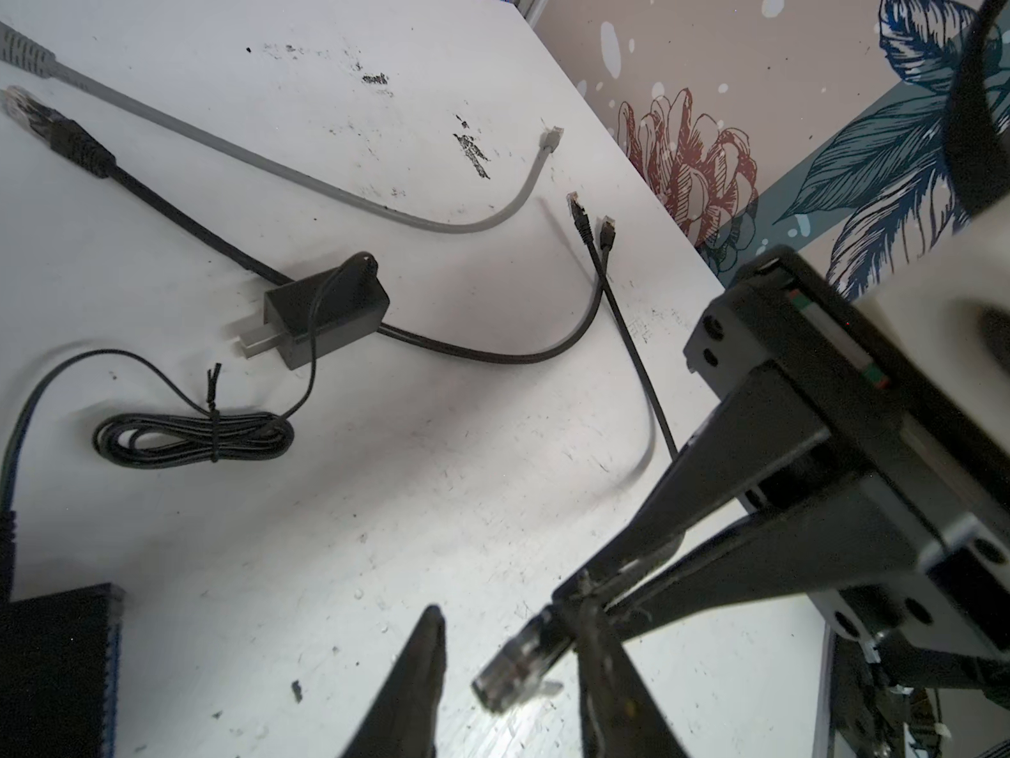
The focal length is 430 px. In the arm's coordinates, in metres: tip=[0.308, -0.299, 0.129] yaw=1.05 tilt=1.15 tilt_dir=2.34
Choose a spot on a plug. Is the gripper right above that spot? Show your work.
Plug: pixel (352, 310)
Spot straight below the gripper: (354, 655)
Gap right in the picture ≈ -0.036 m
Gap up in the picture ≈ 0.127 m
Picture right, in the arm's axes = (cos(yaw), sin(yaw)) = (cos(1.05), sin(1.05)) = (0.498, 0.867)
Picture up, in the arm's axes = (-sin(yaw), cos(yaw)) = (-0.867, 0.498)
Move = gap right · picture right + gap up · picture up = -0.036 · (0.498, 0.867) + 0.127 · (-0.867, 0.498) = (-0.128, 0.032) m
Goal = tip + move = (0.308, -0.299) + (-0.128, 0.032) = (0.180, -0.267) m
Distance to move = √((-0.128)² + 0.032²) = 0.132 m
Lined up (within 0.02 m)? 0.132 ≥ 0.02, so no
